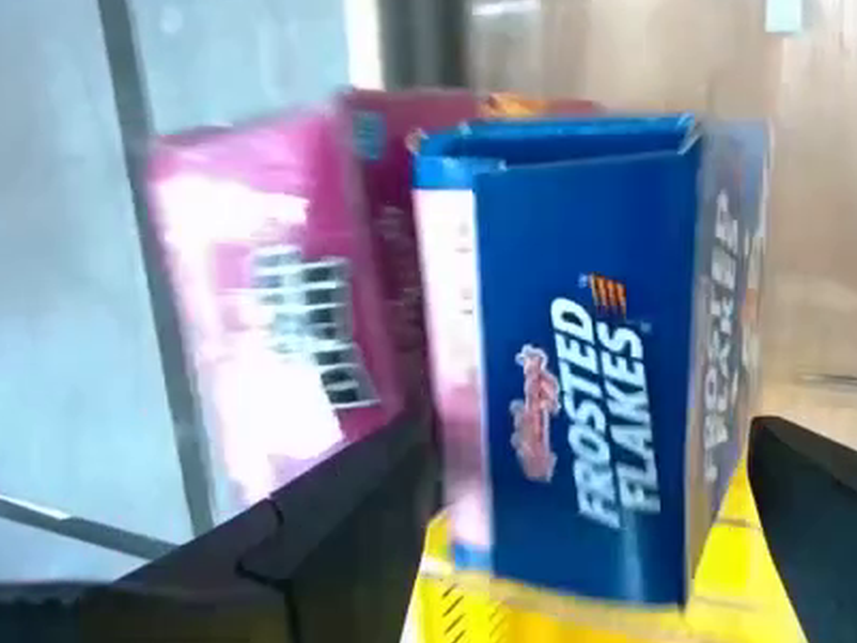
How far across, left or right, is the box at x=588, y=216 from the jaws (mm)? A rough figure will do. Tell me briefly.
3 mm left, more or less.
For pointing straight at the box at x=588, y=216, is the needed shift up or down in the camera frame? Tell me briefly.
Should be up.
